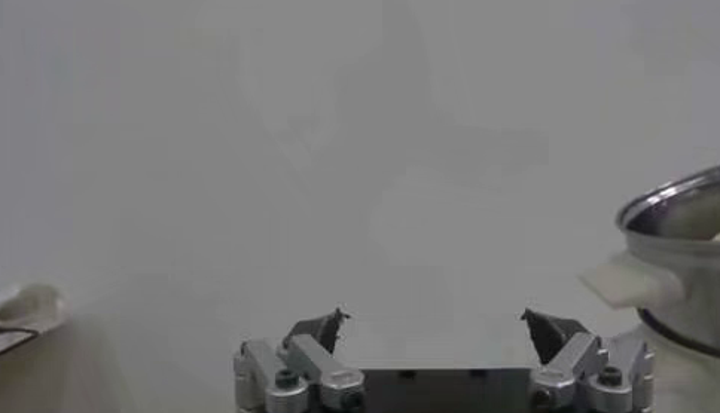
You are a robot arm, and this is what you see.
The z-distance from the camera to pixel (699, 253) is 26.8 cm.
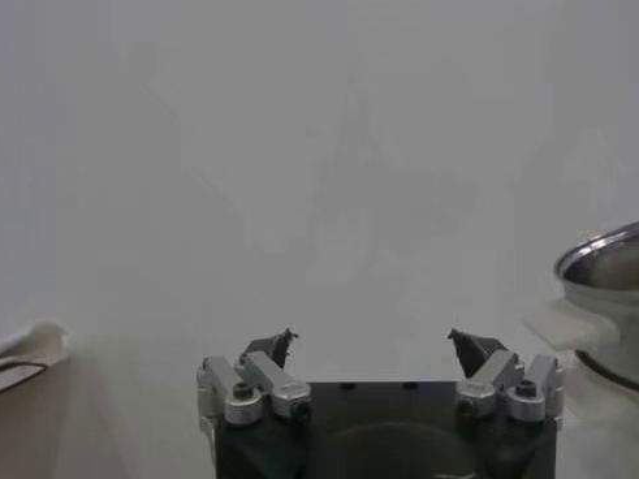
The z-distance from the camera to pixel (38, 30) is 60.9 cm.
